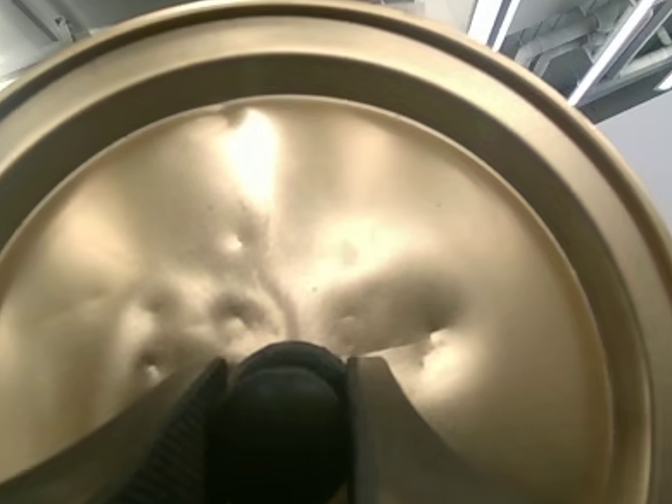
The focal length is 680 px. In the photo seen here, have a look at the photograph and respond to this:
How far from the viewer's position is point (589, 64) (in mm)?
4161

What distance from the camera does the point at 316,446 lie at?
4.60 inches

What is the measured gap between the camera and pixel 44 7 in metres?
2.218

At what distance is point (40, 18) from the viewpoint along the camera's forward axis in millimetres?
2249

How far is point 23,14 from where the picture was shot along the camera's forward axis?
2.216 meters

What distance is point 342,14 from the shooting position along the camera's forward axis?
0.522 feet
